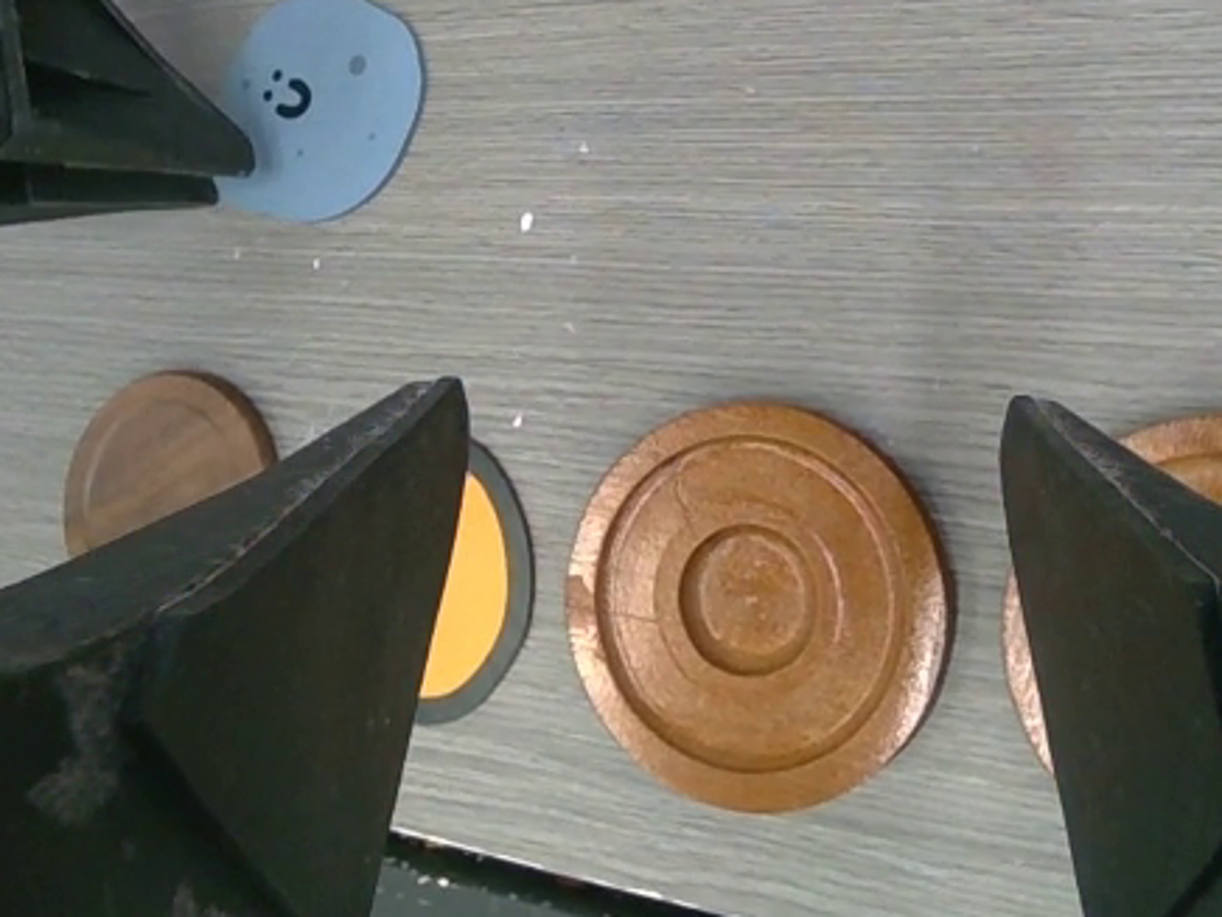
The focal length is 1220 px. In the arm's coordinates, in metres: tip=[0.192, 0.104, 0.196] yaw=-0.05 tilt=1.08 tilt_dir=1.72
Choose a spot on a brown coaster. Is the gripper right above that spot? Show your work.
Brown coaster: pixel (752, 579)
Spot straight below the gripper: (986, 455)
Gap right in the picture ~ -0.065 m
Gap up in the picture ~ -0.033 m
Picture right, in the arm's axes = (cos(yaw), sin(yaw)) = (cos(-0.05), sin(-0.05)) = (0.999, -0.050)
Picture up, in the arm's axes = (-sin(yaw), cos(yaw)) = (0.050, 0.999)
Move = gap right * picture right + gap up * picture up = -0.065 * (0.999, -0.050) + (-0.033) * (0.050, 0.999) = (-0.067, -0.030) m
Goal = tip + move = (0.192, 0.104) + (-0.067, -0.030) = (0.125, 0.074) m
Length of the move = sqrt((-0.067)**2 + (-0.030)**2) = 0.073 m
Lined up (within 0.02 m)? 0.073 >= 0.02, so no
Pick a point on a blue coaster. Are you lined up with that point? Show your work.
Blue coaster: pixel (323, 88)
Spot straight below the gripper: (986, 455)
Gap right in the picture ~ -0.221 m
Gap up in the picture ~ 0.125 m
Picture right, in the arm's axes = (cos(yaw), sin(yaw)) = (cos(-0.05), sin(-0.05)) = (0.999, -0.050)
Picture up, in the arm's axes = (-sin(yaw), cos(yaw)) = (0.050, 0.999)
Move = gap right * picture right + gap up * picture up = -0.221 * (0.999, -0.050) + 0.125 * (0.050, 0.999) = (-0.215, 0.136) m
Goal = tip + move = (0.192, 0.104) + (-0.215, 0.136) = (-0.023, 0.240) m
Length of the move = sqrt((-0.215)**2 + 0.136**2) = 0.254 m
Lined up (within 0.02 m)? 0.254 >= 0.02, so no
